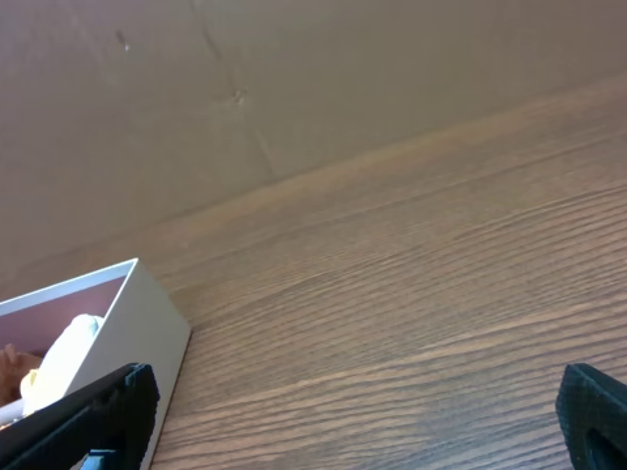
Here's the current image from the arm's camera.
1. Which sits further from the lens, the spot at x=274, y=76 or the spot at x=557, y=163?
spot at x=274, y=76
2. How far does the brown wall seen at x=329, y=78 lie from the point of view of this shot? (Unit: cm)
55.9
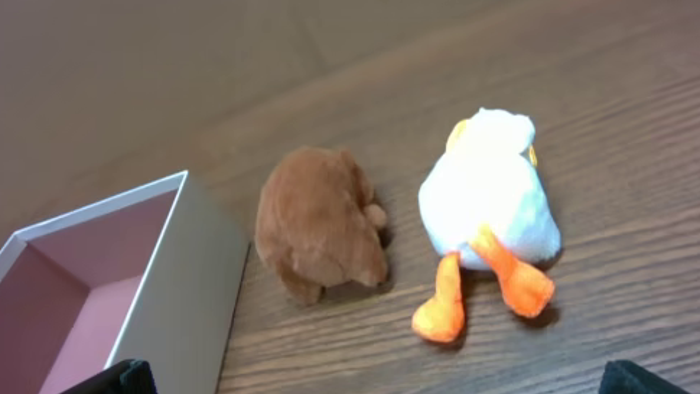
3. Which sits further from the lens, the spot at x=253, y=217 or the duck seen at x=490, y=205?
spot at x=253, y=217
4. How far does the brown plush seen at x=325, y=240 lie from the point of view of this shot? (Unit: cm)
29.4
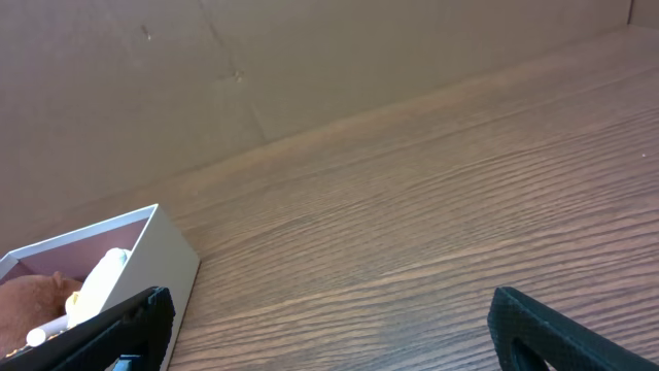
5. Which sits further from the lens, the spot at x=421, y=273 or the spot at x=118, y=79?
spot at x=118, y=79
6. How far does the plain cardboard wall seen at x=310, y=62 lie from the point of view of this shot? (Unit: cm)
55.9
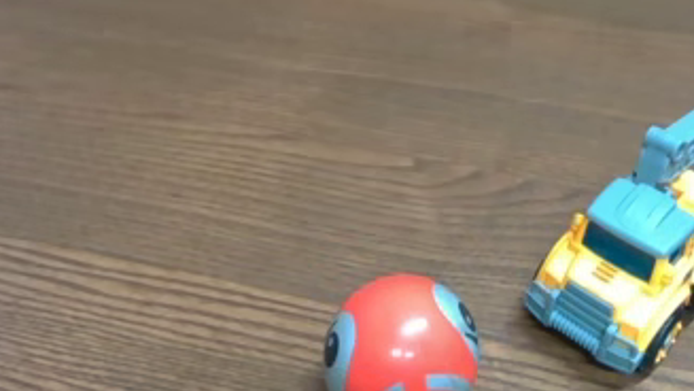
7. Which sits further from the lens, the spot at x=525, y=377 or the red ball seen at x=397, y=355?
spot at x=525, y=377
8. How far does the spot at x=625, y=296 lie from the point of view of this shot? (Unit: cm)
26.5
